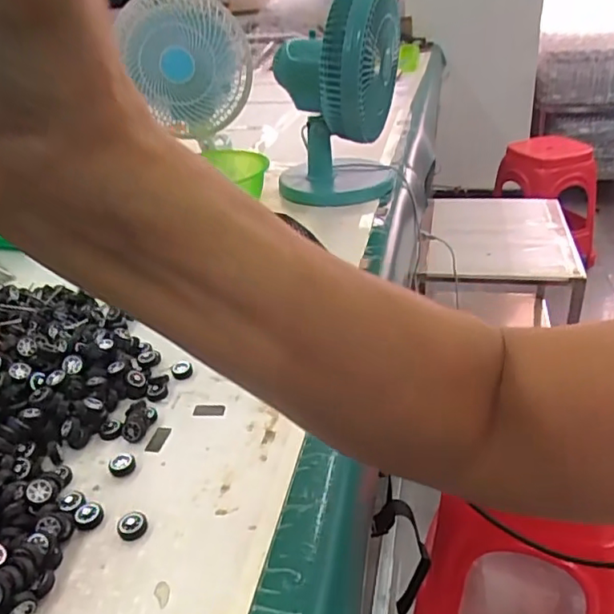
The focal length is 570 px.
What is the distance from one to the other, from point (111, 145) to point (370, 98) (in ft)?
2.483

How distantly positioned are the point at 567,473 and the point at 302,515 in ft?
0.727

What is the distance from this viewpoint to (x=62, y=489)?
0.442 m

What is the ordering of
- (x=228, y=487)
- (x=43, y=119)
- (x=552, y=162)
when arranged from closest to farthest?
(x=43, y=119)
(x=228, y=487)
(x=552, y=162)

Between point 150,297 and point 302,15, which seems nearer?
point 150,297

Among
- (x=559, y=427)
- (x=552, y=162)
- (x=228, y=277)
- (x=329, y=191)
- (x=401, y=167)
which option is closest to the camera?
(x=228, y=277)

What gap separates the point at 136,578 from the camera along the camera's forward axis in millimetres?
378

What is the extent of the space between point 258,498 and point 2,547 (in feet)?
0.553

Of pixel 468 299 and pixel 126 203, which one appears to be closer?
pixel 126 203

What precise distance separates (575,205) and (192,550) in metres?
2.538

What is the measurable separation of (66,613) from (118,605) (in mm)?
31

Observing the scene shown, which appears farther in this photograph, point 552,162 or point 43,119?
point 552,162

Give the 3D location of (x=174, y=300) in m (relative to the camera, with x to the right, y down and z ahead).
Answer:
(-0.043, -0.002, 0.187)

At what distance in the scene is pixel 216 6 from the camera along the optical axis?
0.838 metres

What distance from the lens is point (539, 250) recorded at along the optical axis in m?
1.413

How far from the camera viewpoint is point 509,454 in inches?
9.84

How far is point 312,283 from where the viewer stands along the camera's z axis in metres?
0.204

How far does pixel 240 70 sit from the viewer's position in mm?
880

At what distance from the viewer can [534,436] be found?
0.803 feet

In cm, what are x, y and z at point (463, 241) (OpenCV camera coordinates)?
(41.3, -17.2, 148.7)

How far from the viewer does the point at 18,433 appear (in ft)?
1.515

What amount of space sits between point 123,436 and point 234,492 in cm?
11.9

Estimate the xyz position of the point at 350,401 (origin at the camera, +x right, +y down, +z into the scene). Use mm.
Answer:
(18, 38, 231)
